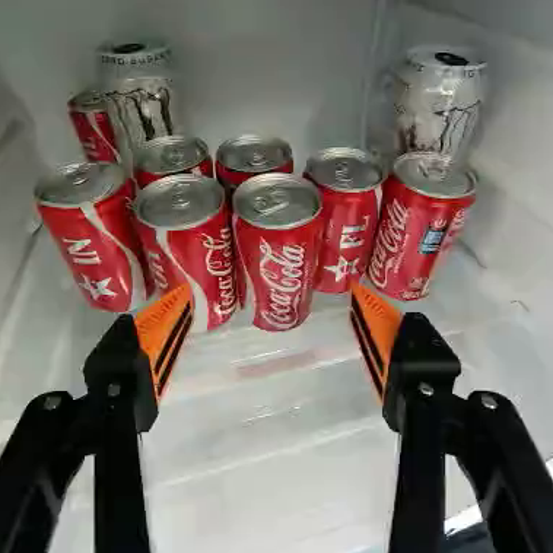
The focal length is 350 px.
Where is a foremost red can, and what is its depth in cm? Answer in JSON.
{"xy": [83, 200], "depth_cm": 20.6}
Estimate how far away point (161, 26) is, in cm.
32.5
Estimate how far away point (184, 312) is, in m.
0.186
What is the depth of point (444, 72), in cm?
23.0
